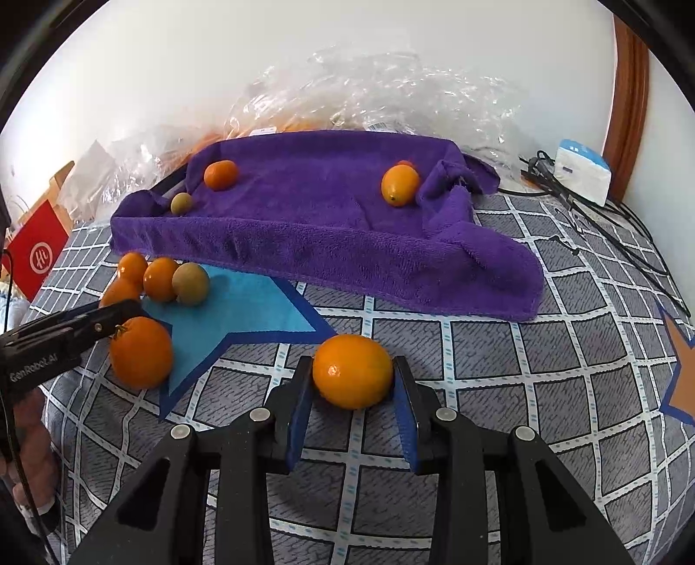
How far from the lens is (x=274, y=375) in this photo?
12.5 centimetres

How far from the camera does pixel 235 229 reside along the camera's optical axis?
15.2 centimetres

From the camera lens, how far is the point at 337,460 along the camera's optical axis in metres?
0.10

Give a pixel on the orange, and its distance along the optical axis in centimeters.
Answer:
[353,370], 9.9 centimeters

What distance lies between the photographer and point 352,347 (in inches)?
4.12

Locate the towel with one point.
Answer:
(330, 226)

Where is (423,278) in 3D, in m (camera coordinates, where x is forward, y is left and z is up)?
(0.135, -0.036, 0.009)

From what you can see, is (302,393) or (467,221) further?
(467,221)

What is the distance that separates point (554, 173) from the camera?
0.26 metres

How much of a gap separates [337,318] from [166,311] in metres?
0.12

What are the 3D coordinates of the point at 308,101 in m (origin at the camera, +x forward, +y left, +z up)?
(0.328, 0.068, 0.300)

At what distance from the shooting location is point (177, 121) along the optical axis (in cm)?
39.6

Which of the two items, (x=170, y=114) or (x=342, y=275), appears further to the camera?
(x=170, y=114)

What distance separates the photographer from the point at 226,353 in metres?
0.14

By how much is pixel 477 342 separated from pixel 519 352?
0.085 ft

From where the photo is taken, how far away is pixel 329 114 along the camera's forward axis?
334 mm

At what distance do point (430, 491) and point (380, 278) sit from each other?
108 mm

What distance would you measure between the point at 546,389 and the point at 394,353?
8.5 centimetres
